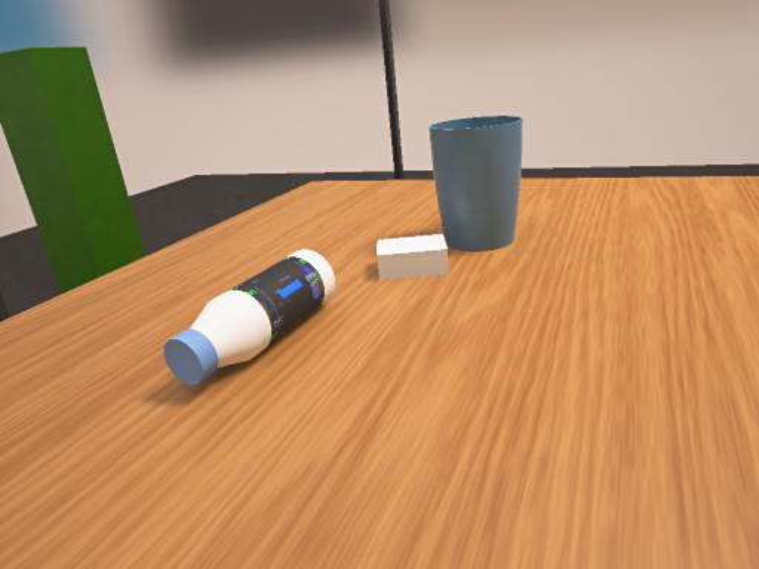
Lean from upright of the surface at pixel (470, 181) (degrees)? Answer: 3 deg
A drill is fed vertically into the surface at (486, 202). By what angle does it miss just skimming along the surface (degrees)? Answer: 5 deg
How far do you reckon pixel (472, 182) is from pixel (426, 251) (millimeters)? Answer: 76 millimeters
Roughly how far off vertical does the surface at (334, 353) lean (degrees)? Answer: 90 deg
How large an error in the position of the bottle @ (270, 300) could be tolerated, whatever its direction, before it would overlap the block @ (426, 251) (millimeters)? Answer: 56 millimeters
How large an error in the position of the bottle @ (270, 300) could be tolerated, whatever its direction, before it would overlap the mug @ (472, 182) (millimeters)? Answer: 144 millimeters
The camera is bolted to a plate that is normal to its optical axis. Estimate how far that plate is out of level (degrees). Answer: 68 deg
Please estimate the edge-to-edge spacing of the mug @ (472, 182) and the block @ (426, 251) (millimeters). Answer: 20 millimeters
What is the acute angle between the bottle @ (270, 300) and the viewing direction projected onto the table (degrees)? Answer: 30 deg
